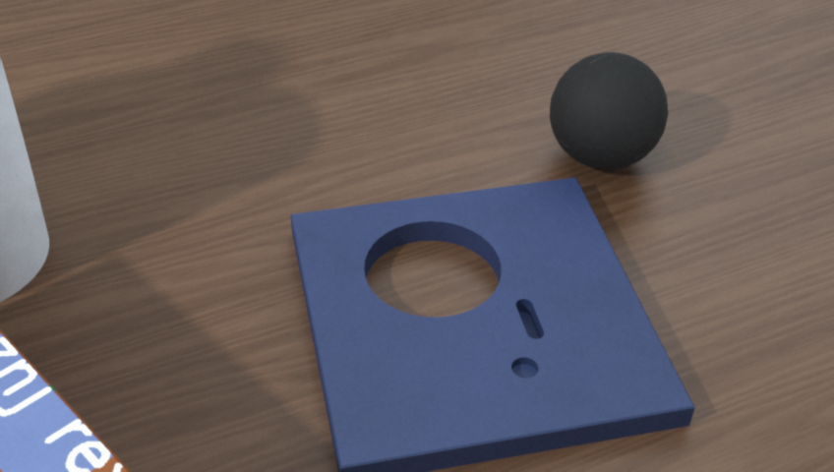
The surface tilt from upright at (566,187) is 90 degrees.
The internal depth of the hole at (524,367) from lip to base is 0.3 cm.
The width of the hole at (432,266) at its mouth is 4.5 cm.
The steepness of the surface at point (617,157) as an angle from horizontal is 74 degrees.
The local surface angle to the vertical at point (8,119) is 1 degree.
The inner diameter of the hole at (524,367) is 0.8 cm.
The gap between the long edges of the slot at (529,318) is 0.5 cm.
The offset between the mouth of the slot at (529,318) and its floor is 0.6 cm.
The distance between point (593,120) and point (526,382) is 10.7 cm.
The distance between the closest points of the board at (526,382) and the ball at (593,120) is 0.8 cm.
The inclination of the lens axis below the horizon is 43 degrees.
